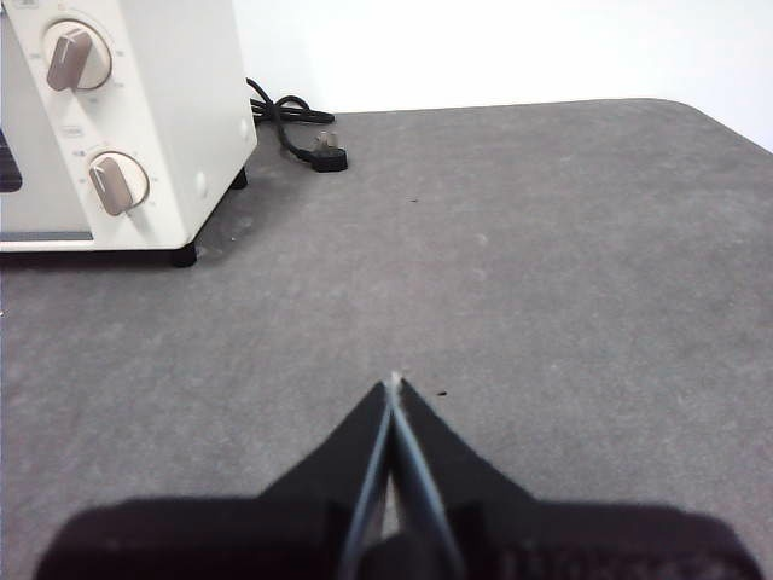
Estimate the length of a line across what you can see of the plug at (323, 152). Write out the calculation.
Real size: about 3.8 cm
Opposite edges: (309, 152), (346, 152)
Apparent size = 346 - 309 = 37 px
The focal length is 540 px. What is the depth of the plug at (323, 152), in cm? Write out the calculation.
Depth = focal length * real size / apparent size = 540 * 3.8 / 37 = 55.5 cm
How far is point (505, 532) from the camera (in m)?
0.054
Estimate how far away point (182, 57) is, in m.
0.371
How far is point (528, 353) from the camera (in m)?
0.319
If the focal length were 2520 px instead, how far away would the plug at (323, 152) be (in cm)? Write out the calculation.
Depth = focal length * real size / apparent size = 2520 * 3.8 / 37 = 258.8 cm
